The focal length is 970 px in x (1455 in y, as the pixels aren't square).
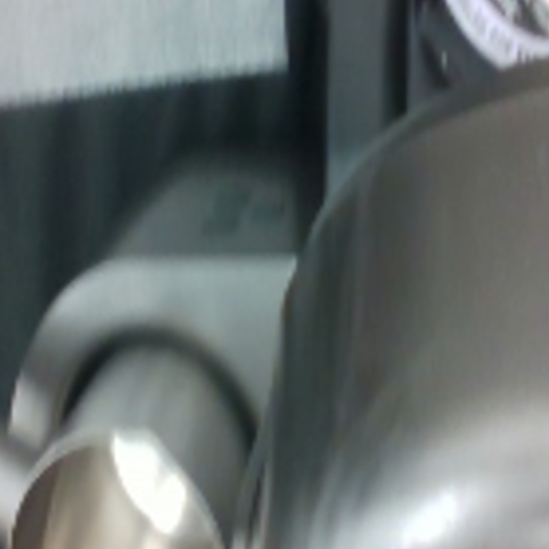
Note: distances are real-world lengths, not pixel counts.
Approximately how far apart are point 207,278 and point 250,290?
0.018 meters

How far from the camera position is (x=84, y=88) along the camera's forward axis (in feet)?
1.738

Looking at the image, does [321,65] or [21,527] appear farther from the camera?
[321,65]

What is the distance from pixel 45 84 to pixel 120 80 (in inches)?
1.76

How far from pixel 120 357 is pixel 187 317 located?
0.107 ft

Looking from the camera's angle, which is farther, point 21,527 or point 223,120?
point 223,120

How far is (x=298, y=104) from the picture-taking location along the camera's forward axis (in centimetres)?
50.4

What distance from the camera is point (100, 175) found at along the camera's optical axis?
53.9cm

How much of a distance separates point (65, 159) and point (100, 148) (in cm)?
2.2

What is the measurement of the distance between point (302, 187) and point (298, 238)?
0.173 feet

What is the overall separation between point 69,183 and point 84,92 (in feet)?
0.123

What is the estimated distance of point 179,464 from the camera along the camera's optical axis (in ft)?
1.177

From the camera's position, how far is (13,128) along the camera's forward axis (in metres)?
0.544

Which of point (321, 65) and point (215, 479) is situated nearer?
point (215, 479)

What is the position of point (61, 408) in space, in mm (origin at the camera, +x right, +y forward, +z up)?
(-92, 418, -39)

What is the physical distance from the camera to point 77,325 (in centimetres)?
40.8

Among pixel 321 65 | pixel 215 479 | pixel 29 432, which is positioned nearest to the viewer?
pixel 215 479

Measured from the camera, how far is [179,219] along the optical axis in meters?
0.434

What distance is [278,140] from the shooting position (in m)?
0.509

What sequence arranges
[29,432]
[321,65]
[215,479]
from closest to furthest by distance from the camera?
[215,479] → [29,432] → [321,65]

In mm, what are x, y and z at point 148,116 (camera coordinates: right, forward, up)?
(-69, 525, 58)

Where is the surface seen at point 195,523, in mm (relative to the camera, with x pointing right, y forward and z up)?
(-38, 469, -80)

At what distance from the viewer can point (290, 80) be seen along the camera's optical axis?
0.503 meters
